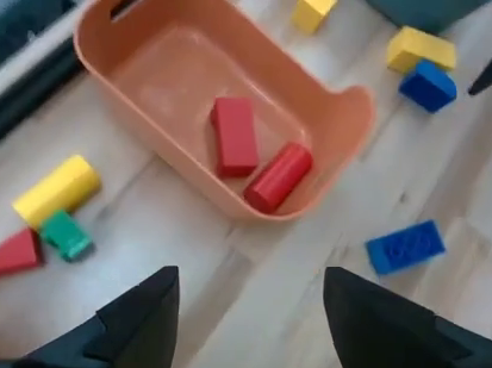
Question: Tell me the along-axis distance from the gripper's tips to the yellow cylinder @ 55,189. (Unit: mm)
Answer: Around 172 mm forward.

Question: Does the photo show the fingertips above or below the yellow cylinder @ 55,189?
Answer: In the photo, the fingertips are below the yellow cylinder @ 55,189.

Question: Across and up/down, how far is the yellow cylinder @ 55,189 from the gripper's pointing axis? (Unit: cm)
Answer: It's 13.0 cm left and 2.1 cm down.

